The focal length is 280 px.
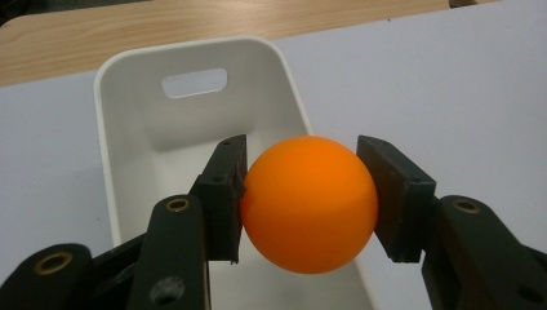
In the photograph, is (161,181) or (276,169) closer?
(276,169)

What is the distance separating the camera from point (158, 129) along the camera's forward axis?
0.198 m

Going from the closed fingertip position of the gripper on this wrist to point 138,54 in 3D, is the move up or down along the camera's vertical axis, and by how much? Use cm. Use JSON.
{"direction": "up", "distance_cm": 5.4}

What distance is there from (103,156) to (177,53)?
6.8 centimetres

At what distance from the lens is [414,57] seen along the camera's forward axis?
0.307 metres

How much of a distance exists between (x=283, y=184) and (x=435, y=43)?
0.329 m

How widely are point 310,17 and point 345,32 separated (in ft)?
0.183

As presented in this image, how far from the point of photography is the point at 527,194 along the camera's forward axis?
258 millimetres

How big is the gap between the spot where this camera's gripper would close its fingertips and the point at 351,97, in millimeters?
187

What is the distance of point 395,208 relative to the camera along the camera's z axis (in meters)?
0.079

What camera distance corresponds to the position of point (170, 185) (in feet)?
0.694

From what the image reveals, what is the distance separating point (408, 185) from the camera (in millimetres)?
75

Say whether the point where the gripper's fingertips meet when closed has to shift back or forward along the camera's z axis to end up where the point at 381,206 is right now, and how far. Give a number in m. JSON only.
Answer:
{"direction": "back", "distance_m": 0.024}

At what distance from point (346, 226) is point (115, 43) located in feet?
1.006

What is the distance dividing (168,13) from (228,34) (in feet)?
0.236

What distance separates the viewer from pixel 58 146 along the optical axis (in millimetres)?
221

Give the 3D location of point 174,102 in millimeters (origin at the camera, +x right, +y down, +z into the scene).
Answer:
(-65, -35, 184)

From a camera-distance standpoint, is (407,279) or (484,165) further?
(484,165)

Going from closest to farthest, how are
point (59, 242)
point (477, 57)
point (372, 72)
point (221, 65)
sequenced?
point (221, 65)
point (59, 242)
point (372, 72)
point (477, 57)

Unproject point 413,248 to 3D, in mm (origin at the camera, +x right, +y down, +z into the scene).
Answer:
(40, 27, 80)

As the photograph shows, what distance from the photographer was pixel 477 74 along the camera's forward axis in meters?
0.309

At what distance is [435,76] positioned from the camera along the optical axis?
0.300 meters

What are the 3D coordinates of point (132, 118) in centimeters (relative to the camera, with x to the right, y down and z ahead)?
(-8.7, -2.3, 17.2)

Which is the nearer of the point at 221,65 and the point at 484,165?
the point at 221,65

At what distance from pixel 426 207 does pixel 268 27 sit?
11.73 inches

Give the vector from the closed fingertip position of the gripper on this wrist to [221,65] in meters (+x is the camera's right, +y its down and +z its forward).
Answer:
(-0.042, -0.056, 0.058)

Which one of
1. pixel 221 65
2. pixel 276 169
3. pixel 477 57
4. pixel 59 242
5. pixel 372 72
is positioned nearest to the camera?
pixel 276 169
